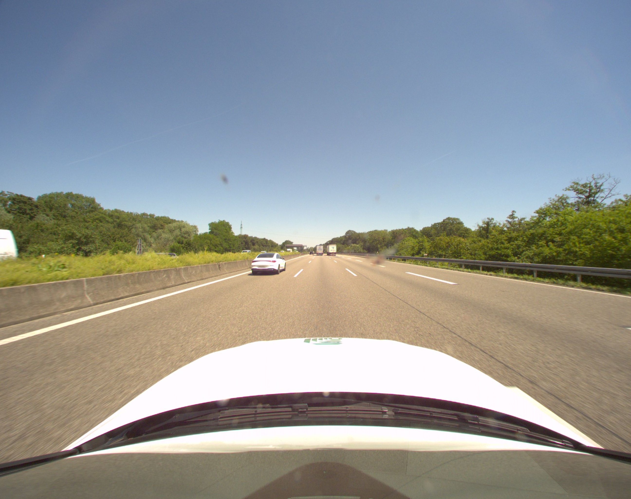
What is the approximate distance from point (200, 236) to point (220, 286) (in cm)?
6762

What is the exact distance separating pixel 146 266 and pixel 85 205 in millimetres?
95979

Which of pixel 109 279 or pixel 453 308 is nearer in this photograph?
pixel 453 308

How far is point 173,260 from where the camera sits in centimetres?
1212

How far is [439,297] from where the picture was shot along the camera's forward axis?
7.47m

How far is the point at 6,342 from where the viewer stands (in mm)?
4119

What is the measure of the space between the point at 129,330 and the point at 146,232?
71347 millimetres

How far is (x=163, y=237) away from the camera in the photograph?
79.8 meters

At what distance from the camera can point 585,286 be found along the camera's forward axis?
9160 millimetres

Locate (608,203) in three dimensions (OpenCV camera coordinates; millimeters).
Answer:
(42517, -6466, 34740)

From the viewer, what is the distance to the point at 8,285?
5.55 m

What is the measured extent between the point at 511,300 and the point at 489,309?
1691 mm

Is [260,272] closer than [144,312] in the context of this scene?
No

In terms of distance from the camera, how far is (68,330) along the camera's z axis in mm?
4774

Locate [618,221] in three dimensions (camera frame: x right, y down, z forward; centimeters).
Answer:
(1389, -122, 1097)

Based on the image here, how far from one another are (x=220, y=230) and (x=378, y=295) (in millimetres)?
78362

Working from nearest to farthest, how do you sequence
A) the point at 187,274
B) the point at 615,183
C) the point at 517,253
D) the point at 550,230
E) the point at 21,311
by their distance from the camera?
the point at 21,311, the point at 187,274, the point at 550,230, the point at 517,253, the point at 615,183

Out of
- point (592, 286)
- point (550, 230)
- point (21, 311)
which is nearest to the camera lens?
point (21, 311)

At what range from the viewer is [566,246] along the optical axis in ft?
39.5

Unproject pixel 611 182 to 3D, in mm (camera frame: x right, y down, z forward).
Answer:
(42745, -9400, 34558)

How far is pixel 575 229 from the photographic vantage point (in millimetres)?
12809

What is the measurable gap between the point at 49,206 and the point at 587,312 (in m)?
97.0

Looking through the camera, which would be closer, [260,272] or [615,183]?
[260,272]
